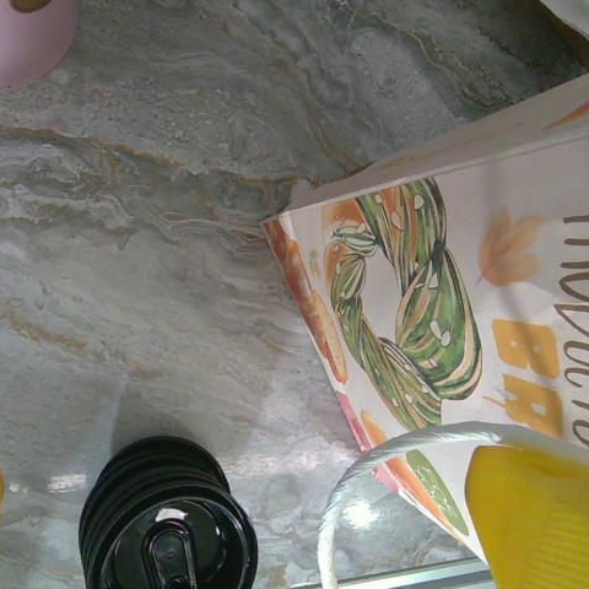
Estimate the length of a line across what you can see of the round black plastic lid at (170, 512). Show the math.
Real span: about 9.4 cm
Edges: (82, 512), (244, 512)
Apparent span = 244 - 82 = 162 px
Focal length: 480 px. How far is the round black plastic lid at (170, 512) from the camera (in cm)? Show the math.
Distance = focal length * real span / apparent span = 480 * 9.4 / 162 = 27.9 cm
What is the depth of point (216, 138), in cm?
33.1
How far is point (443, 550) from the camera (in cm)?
38.4
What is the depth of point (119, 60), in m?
0.315
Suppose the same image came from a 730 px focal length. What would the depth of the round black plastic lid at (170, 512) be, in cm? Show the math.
Distance = focal length * real span / apparent span = 730 * 9.4 / 162 = 42.4 cm
